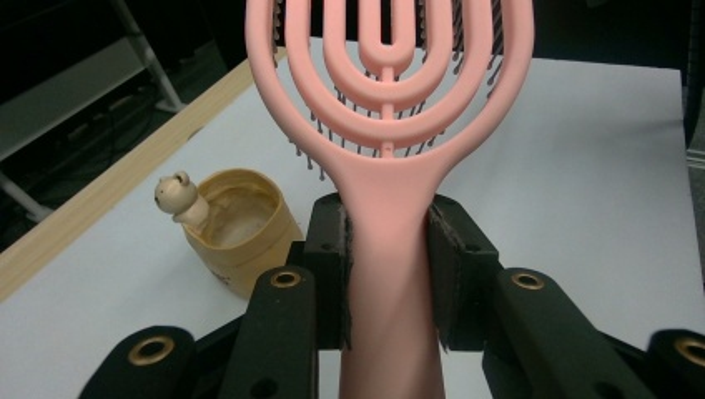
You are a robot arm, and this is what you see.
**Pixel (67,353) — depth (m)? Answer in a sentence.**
Pixel (67,353) appears at a camera distance of 0.274 m.

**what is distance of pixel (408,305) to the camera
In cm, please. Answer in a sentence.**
Pixel (408,305) sits 7.4 cm from the camera.

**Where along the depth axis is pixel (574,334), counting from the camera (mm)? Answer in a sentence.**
Seen from the camera, pixel (574,334) lies at a depth of 52 mm.

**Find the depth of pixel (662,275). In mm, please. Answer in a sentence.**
From the lens, pixel (662,275) is about 255 mm away.

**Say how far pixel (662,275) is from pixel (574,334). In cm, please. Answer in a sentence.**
The vector from pixel (662,275) to pixel (574,334) has a length of 28.0 cm.

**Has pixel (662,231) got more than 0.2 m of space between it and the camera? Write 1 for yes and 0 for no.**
1

